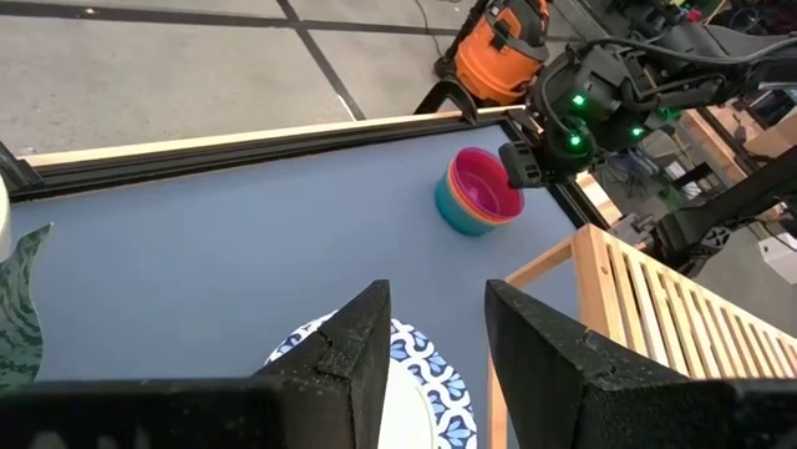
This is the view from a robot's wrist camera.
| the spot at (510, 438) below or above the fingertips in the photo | below |
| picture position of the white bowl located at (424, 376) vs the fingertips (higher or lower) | lower |
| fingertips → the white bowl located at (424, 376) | 11.2 inches |
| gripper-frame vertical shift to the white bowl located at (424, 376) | down by 7.8 inches |
